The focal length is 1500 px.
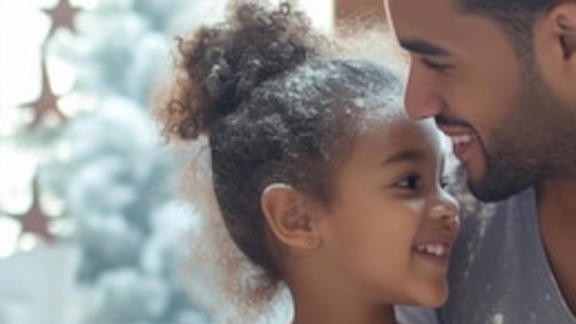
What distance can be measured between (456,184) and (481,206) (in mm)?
38

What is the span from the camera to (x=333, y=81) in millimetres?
1560

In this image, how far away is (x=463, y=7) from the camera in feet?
4.68

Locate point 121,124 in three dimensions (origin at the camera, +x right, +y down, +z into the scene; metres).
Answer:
(-0.34, -0.08, 3.14)

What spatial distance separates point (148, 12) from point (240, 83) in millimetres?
1598

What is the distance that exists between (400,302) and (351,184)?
0.43ft

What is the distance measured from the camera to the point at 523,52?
1444 millimetres

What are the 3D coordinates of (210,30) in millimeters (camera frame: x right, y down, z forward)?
(-84, -143, 1651)

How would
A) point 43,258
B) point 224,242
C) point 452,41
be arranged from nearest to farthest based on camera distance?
1. point 452,41
2. point 224,242
3. point 43,258

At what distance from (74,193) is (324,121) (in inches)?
65.9

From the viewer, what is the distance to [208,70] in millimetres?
1625

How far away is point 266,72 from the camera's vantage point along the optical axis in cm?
161

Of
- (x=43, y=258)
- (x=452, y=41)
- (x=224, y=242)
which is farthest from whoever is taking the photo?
(x=43, y=258)

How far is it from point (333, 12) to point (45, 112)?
0.61m

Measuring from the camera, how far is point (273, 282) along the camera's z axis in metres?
1.65

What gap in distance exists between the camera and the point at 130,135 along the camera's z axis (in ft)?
10.3

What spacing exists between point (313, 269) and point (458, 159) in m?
0.19

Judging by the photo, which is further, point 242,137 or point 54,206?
point 54,206

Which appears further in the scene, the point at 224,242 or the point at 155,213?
the point at 155,213

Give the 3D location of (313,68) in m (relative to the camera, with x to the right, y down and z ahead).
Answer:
(0.03, -0.10, 1.59)

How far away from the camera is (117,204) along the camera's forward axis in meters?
3.13

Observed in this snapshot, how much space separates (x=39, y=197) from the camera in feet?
10.1

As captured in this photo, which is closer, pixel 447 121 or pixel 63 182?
pixel 447 121
